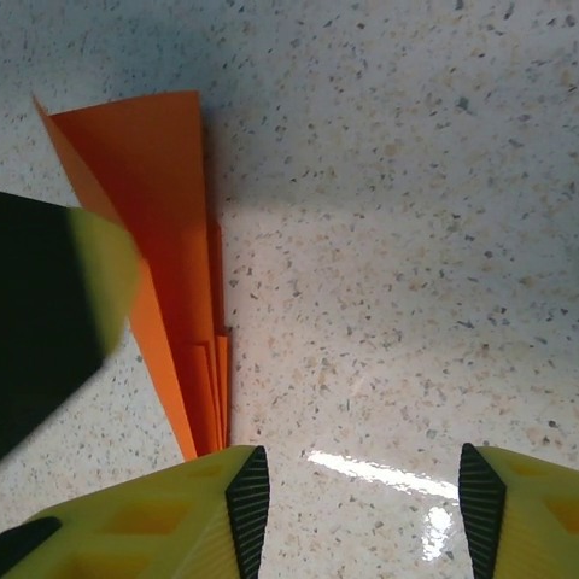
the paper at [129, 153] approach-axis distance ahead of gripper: 0.14 m.
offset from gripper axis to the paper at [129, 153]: 0.10 m to the left, then 0.04 m up.
